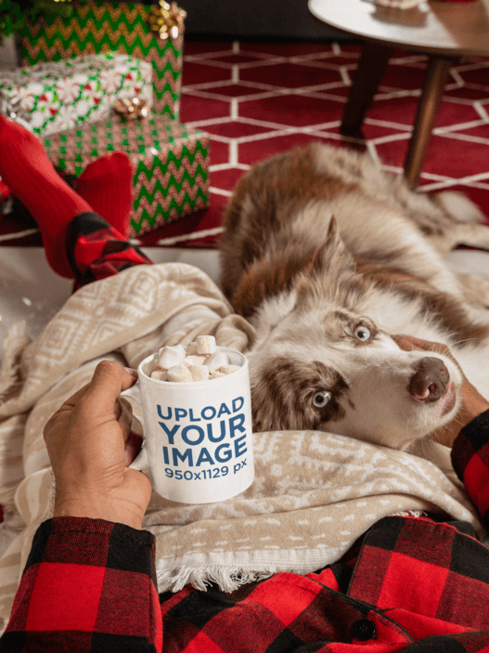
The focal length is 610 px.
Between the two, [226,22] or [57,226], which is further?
[226,22]

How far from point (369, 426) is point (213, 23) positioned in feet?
14.7

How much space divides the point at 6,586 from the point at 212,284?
2.56 feet

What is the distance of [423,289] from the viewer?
4.70 feet

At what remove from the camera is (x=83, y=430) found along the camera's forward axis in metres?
0.68

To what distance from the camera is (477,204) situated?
2566 mm

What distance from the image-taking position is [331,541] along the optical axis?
0.79 meters

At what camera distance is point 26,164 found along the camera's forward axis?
175cm

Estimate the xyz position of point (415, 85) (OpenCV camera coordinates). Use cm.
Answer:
(112, -158, 407)

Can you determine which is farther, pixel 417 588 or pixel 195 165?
pixel 195 165

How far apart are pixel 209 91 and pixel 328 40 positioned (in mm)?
1527

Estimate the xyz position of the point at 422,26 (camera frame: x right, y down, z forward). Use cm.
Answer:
(68, -114, 236)

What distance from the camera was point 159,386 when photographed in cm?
63

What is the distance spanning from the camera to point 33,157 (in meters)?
1.79

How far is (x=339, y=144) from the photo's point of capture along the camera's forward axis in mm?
3125

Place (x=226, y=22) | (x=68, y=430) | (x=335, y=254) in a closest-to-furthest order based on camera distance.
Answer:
(x=68, y=430) → (x=335, y=254) → (x=226, y=22)

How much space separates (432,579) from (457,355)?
66 cm

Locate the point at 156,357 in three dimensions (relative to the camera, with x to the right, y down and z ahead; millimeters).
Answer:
(-98, 34, 673)

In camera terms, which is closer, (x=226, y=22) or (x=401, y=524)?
(x=401, y=524)

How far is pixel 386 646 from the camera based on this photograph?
0.66m

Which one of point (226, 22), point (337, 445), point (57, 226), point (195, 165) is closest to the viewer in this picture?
point (337, 445)

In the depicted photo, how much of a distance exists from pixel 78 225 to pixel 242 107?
232 centimetres

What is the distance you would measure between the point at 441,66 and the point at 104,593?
2.35 meters
